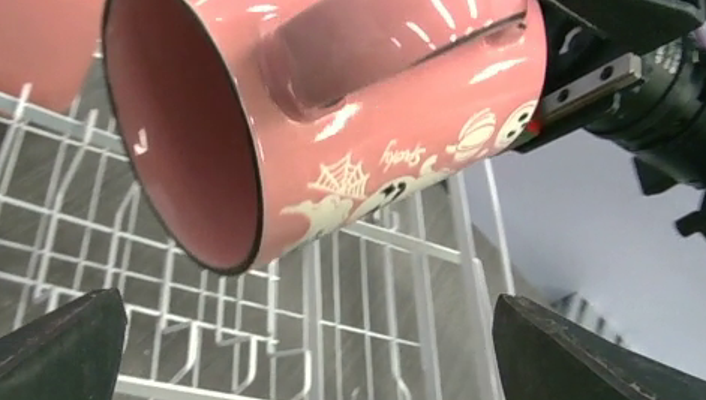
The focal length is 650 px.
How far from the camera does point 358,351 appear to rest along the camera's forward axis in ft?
1.679

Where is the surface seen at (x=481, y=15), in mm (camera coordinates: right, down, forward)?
(26, -38, 137)

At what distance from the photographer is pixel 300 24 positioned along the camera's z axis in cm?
13.5

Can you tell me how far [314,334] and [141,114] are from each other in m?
0.326

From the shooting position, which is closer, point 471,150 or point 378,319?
point 471,150

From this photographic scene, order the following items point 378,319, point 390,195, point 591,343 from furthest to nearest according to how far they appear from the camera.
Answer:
point 378,319, point 390,195, point 591,343

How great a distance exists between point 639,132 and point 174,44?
0.676 ft

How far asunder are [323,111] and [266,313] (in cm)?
35.3

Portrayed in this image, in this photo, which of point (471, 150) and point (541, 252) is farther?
point (541, 252)

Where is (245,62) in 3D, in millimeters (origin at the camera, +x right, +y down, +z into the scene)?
(-24, -30, 142)

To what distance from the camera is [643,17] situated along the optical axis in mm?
209

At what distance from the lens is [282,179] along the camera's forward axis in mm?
150

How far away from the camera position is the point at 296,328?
48.9 centimetres

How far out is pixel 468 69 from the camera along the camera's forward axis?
0.180 m

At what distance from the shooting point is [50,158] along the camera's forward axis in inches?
17.40

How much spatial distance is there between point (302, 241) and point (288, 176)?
0.029 metres

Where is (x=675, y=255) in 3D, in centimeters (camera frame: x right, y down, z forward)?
(32.8, 5.7, 67.6)

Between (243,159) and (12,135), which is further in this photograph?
(12,135)

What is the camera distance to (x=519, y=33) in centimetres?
19.1

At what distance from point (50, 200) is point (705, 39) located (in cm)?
38.2

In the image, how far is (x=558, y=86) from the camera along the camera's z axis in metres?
0.265

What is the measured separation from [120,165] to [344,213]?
348 mm

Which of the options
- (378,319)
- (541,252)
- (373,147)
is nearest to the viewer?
(373,147)
